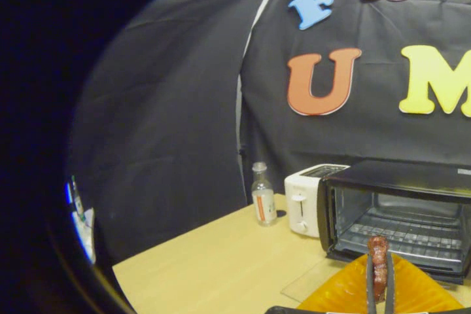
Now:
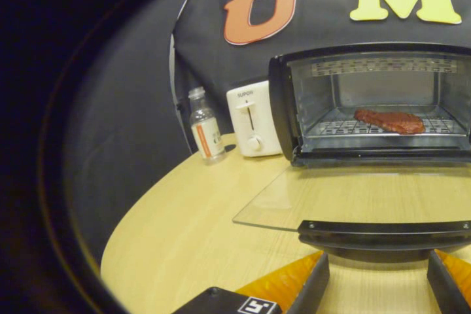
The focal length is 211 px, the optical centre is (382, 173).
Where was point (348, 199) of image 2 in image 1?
hidden
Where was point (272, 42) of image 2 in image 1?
[329, 119]
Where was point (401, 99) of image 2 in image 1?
[430, 206]
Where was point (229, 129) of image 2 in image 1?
[283, 188]
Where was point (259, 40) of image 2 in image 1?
[318, 114]
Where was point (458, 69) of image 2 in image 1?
out of view
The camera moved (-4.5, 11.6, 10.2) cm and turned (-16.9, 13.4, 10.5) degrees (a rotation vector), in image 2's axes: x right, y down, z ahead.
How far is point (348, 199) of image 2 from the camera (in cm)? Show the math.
Same point in image 1: hidden, so can't triangulate
Depth ≈ 24.8 cm
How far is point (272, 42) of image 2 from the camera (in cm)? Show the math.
Same point in image 1: (329, 119)
Lens distortion: too large to triangulate
Depth ≈ 45.0 cm
